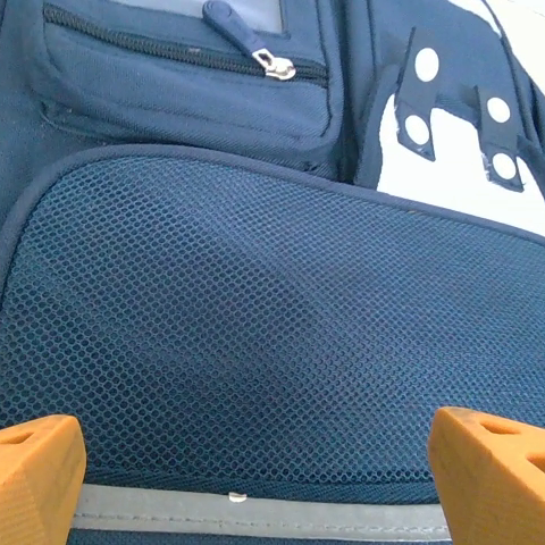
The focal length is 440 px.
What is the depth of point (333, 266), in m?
0.151
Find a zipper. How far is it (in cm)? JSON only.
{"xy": [307, 70], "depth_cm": 19.1}
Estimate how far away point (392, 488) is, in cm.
13.3
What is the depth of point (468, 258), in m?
0.172
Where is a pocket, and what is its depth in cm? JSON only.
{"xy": [125, 73], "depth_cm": 15.8}
